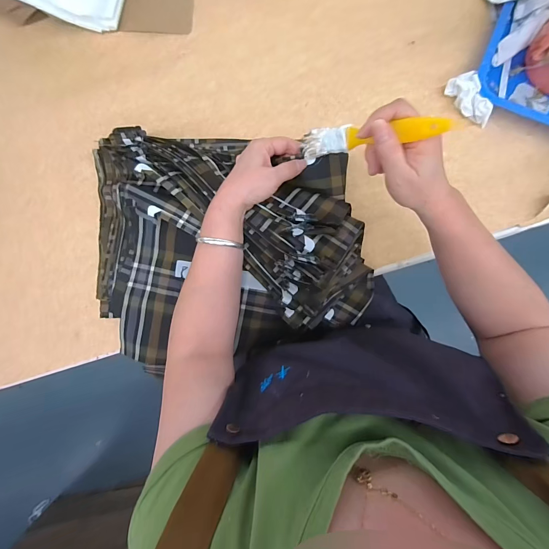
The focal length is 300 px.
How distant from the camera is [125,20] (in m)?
0.469

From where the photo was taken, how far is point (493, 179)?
45.3cm

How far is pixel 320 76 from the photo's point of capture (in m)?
0.469

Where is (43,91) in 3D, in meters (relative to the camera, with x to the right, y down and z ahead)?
(-0.359, -0.285, 0.470)

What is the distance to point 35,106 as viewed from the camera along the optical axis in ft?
1.538

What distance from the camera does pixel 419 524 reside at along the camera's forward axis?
0.181 m

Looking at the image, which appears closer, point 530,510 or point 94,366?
point 530,510

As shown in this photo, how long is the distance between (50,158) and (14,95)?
11.5cm

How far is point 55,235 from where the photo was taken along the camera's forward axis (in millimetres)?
462

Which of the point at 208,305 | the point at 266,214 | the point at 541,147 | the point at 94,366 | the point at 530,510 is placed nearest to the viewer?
the point at 530,510

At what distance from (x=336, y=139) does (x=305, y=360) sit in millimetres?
242

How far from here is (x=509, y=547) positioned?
156 mm

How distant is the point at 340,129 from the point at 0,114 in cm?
52.8

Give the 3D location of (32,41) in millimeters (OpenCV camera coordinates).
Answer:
(-372, -359, 465)

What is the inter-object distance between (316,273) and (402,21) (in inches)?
16.63

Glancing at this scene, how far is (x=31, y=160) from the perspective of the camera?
467 mm

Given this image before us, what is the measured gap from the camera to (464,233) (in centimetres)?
31.9

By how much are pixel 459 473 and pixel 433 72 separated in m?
0.526

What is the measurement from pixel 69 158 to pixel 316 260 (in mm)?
412

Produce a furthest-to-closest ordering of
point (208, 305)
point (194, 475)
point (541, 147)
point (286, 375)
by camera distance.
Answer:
point (541, 147) > point (208, 305) > point (286, 375) > point (194, 475)

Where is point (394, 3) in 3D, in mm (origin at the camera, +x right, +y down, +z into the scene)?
(185, -419, 468)

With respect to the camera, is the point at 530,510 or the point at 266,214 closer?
the point at 530,510

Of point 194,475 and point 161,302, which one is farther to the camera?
point 161,302
